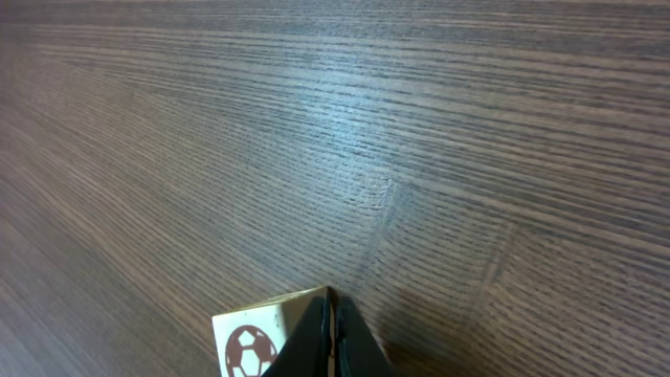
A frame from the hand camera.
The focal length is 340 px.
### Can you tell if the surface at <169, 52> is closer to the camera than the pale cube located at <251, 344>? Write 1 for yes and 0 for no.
0

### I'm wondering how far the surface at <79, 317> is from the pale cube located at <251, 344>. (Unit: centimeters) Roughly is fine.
about 17 centimeters

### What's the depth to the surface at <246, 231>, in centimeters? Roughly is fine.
about 15 centimeters

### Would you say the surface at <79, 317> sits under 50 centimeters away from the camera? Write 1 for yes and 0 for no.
1

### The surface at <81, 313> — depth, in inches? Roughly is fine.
about 8 inches

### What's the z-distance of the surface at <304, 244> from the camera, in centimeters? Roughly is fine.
about 13 centimeters

